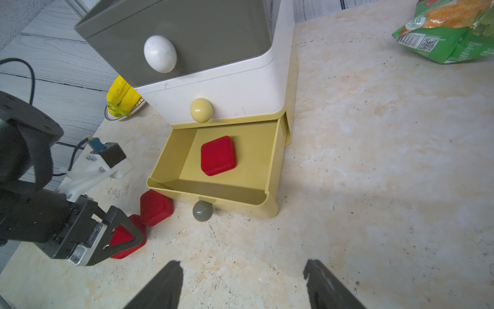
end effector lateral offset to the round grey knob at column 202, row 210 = left: 0.058 m
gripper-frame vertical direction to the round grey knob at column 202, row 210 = down
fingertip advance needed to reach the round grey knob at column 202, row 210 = 0.120 m
